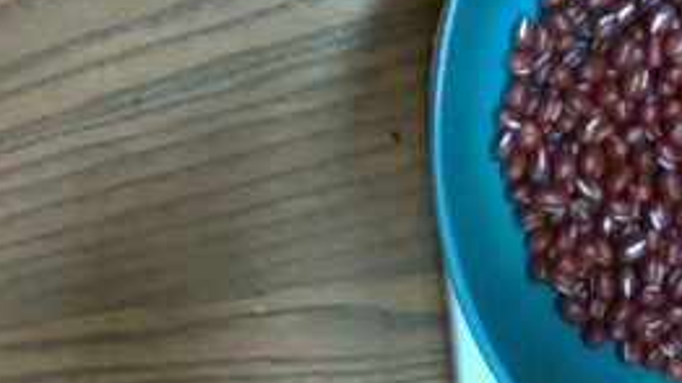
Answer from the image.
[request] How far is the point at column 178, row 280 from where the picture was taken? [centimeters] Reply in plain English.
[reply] I'd estimate 24.6 cm.
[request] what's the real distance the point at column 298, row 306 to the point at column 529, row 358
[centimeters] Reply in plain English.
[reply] About 9.4 cm.
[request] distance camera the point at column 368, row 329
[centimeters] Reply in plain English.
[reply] I'd say 24.8 cm.
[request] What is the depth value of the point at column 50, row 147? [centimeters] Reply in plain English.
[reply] Maybe 24.4 cm.
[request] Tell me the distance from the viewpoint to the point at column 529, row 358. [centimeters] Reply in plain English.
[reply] 16.9 cm from the camera.
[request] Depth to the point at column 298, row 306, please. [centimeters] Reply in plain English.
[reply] It's roughly 24.7 cm from the lens.
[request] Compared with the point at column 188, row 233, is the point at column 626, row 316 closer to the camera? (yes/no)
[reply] Yes.
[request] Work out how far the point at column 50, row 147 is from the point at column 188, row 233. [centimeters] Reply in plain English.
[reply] It's about 4.5 cm.
